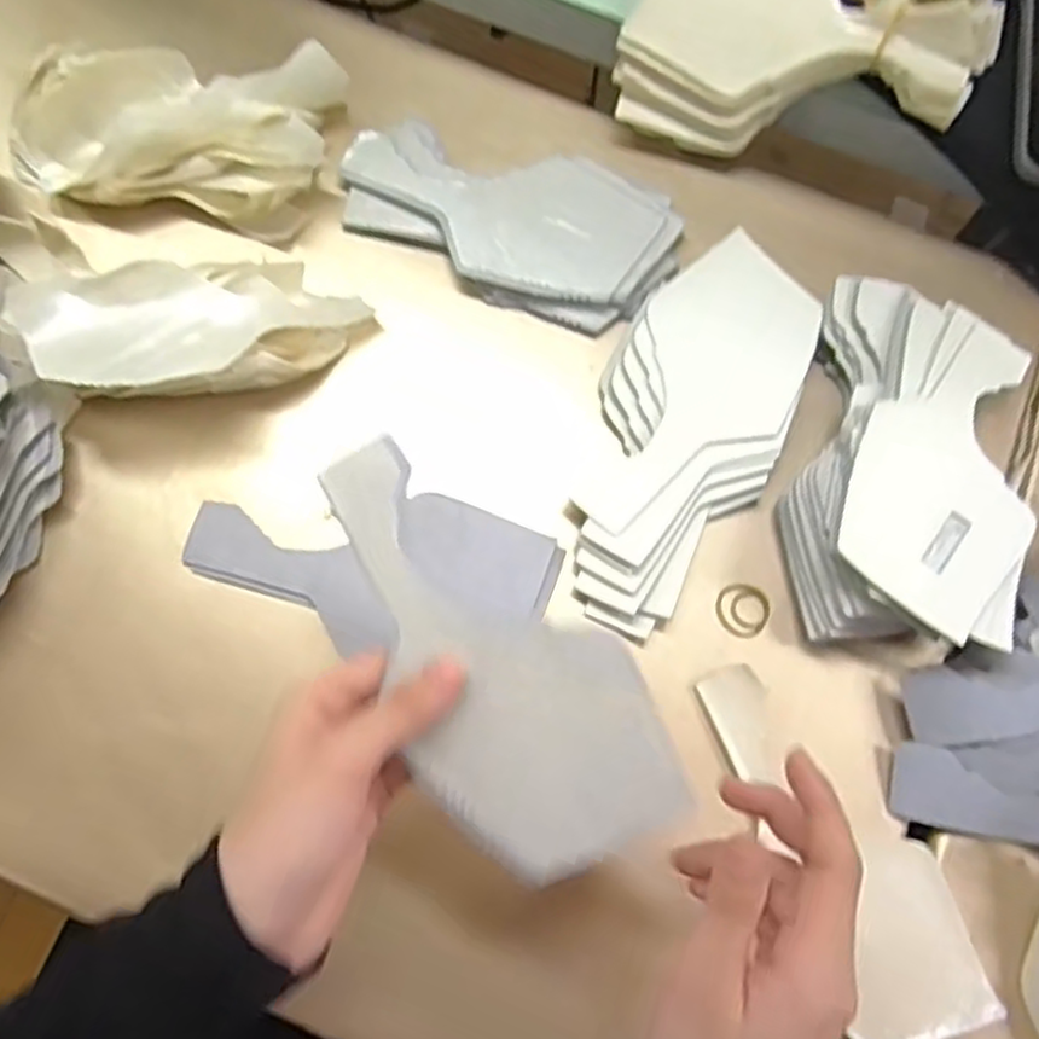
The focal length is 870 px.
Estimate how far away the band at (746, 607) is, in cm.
45.4
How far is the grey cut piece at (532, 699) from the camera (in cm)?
33.2
